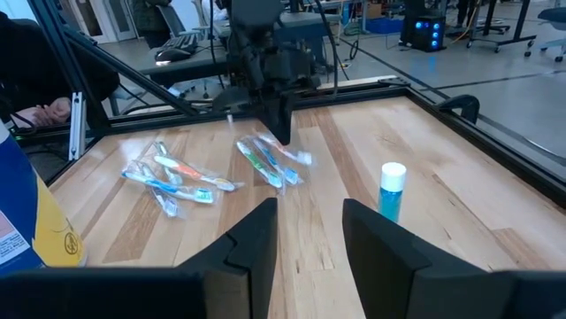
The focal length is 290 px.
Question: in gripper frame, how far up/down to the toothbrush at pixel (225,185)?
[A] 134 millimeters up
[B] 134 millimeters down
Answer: [B]

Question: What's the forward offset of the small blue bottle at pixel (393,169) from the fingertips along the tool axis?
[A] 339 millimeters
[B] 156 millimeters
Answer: [B]

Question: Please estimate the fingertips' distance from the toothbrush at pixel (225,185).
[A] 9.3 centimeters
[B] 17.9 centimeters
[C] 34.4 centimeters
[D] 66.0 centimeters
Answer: [C]

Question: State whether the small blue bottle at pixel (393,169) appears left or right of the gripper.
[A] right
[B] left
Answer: [A]

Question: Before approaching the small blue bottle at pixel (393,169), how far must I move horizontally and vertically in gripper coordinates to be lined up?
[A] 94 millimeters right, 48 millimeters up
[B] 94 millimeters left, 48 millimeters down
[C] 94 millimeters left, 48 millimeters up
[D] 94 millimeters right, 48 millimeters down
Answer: [D]

